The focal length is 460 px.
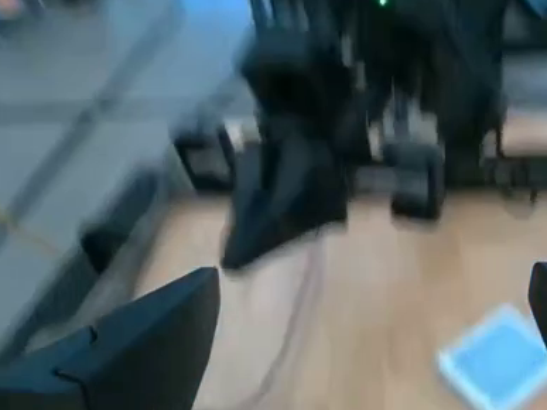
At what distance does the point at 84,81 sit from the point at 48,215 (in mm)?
1259

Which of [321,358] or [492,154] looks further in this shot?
[492,154]

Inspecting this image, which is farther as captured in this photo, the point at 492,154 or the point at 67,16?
the point at 67,16

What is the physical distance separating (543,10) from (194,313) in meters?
0.859

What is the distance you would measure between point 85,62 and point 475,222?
316.3cm

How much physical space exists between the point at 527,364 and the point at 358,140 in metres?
0.245

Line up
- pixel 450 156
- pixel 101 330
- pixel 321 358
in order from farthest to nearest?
pixel 450 156, pixel 321 358, pixel 101 330

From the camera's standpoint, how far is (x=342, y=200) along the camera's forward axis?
0.276m

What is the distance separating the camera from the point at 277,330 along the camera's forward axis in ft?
1.433

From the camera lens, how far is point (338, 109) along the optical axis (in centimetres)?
27.9

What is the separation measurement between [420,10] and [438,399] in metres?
0.309

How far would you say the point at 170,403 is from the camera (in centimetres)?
8.5

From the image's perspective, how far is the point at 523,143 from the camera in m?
0.571

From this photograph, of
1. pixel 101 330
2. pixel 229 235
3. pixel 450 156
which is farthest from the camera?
pixel 450 156

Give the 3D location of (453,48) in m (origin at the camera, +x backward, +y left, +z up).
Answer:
(-0.341, -0.140, 0.122)

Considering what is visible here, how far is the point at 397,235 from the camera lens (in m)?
0.505

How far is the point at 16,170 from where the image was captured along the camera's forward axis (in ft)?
7.526

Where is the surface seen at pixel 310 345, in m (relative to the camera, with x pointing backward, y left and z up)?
(-0.420, -0.035, -0.129)

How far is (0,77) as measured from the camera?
3.135 m

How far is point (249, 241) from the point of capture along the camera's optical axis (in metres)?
0.246

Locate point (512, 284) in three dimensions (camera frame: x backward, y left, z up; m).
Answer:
(-0.432, -0.239, -0.080)

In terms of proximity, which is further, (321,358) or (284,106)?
(321,358)
